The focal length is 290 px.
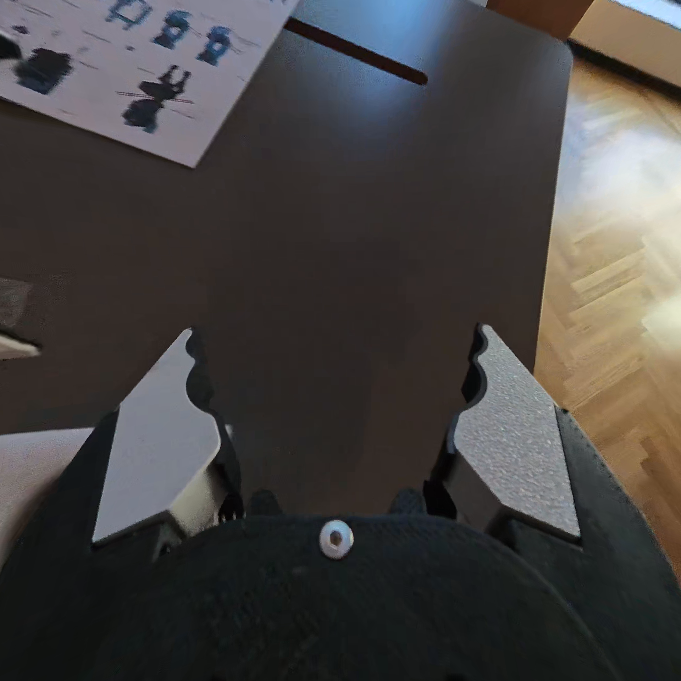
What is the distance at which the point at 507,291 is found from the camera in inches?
9.15

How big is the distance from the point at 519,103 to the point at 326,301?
0.315m

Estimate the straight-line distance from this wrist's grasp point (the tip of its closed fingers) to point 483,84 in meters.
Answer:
0.338

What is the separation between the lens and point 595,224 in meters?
1.747

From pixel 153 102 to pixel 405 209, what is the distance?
22.5cm

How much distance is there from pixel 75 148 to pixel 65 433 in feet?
0.679

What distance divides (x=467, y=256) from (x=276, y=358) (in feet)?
0.573

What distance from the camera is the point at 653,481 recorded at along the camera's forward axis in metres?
1.314

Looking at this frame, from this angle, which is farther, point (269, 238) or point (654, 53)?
point (654, 53)

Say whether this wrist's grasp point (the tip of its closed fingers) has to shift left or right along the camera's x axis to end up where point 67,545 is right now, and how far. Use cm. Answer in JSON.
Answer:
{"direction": "left", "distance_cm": 4.9}

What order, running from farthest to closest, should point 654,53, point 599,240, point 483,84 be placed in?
point 654,53 → point 599,240 → point 483,84

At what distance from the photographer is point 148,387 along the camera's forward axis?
8.9cm

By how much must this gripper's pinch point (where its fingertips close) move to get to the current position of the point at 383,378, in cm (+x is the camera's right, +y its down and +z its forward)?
(3.1, 4.0, 4.3)

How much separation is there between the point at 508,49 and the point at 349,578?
1.661 ft

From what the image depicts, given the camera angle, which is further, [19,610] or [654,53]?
[654,53]

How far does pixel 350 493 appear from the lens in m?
0.172

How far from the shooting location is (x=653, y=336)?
1.559 metres

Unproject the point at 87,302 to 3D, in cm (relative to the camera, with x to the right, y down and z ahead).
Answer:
(-16.1, -2.4, 18.2)

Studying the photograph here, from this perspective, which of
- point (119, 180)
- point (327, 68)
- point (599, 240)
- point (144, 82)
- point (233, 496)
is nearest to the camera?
point (233, 496)

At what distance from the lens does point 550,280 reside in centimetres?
156.8

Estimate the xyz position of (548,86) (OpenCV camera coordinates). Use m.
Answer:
(0.233, -0.285, 0.320)

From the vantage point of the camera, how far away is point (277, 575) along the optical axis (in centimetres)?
4.6

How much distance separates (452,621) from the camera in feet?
0.135

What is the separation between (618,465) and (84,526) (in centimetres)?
190.1

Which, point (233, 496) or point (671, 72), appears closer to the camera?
point (233, 496)

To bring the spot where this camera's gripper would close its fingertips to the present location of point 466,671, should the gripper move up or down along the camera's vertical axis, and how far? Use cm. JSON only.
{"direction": "down", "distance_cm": 5.6}

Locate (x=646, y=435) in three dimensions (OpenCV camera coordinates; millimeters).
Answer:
(1475, 459, 1376)
